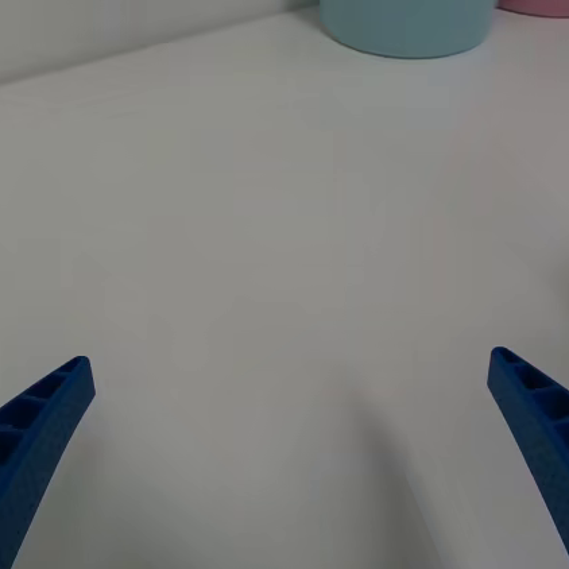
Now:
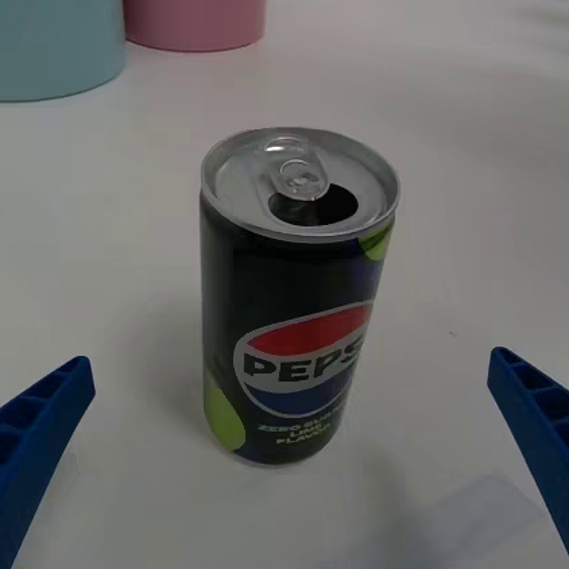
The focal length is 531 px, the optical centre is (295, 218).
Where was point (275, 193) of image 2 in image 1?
out of view
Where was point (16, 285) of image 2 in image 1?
[464, 223]
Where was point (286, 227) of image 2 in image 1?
out of view
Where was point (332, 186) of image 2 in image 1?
out of view
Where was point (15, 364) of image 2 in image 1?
[485, 288]
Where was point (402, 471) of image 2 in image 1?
out of view
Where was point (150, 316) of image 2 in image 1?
out of view
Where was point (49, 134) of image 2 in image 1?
[444, 92]
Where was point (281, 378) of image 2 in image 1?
out of view
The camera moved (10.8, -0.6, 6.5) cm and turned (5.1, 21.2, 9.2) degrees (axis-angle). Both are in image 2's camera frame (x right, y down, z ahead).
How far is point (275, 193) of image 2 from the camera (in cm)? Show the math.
In image 1: out of view, so can't triangulate
Depth: about 13.5 cm
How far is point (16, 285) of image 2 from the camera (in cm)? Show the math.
In image 1: (464, 223)
Lens distortion: small
Without the rotation = (464, 223) rotated by (-5.1, -21.2, -9.2) degrees = (265, 259)
Parallax in x = 265 - 16 = 249 px
Pixels from centre = 265 - 295 = -30 px
Depth = (focal length * move right - pixels from centre * move ahead) / parallax = (531 * 10.8 - (-30) * 6.5) / 249 = (5734.8 - (-195)) / 249 = 5929.8 / 249 = 23.8 cm
